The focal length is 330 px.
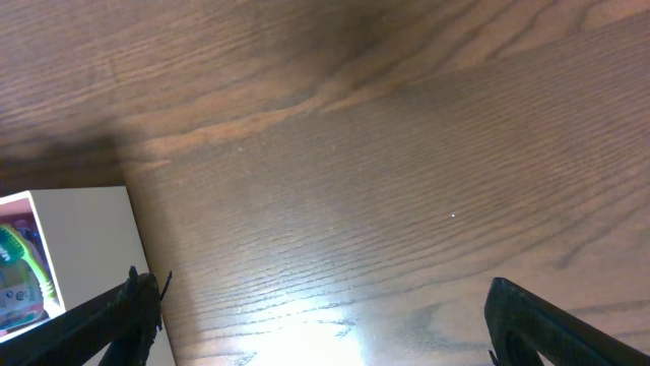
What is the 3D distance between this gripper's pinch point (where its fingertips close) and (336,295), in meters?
0.199

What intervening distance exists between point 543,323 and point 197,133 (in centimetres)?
28.3

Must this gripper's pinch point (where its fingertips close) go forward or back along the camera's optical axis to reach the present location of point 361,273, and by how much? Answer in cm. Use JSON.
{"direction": "forward", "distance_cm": 18.7}

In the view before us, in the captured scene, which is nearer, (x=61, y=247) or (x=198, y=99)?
(x=61, y=247)

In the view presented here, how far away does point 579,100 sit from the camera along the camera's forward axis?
0.267 metres

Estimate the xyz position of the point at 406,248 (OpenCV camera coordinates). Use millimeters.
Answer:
(72, 57, 279)

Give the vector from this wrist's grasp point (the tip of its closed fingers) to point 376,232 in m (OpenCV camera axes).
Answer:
(0.046, 0.008, 0.186)

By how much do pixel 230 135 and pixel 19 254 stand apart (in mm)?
194

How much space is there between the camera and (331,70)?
0.283 metres

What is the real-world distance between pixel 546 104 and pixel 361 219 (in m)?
0.180

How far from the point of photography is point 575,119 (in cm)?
26.8

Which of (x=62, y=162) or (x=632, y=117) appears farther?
(x=62, y=162)

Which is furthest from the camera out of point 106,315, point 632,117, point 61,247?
point 632,117

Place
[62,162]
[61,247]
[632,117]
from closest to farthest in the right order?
[61,247] < [632,117] < [62,162]

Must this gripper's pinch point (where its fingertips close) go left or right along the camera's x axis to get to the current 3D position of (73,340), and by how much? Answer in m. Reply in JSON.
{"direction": "left", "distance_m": 0.049}

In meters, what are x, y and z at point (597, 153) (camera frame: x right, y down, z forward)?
(0.225, -0.023, 0.266)

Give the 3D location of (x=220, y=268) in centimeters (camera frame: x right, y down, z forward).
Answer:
(-8.9, 7.7, 29.1)

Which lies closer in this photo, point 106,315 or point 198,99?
point 106,315

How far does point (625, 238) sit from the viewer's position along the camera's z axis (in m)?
0.265

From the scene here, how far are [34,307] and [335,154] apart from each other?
0.908 feet

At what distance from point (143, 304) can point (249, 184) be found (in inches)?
8.06

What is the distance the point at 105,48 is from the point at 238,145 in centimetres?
15.6

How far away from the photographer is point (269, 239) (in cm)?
28.8

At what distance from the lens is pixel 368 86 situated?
281 millimetres

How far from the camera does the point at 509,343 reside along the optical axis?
0.277ft

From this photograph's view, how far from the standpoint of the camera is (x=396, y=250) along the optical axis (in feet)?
0.916

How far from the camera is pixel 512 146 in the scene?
0.272 metres
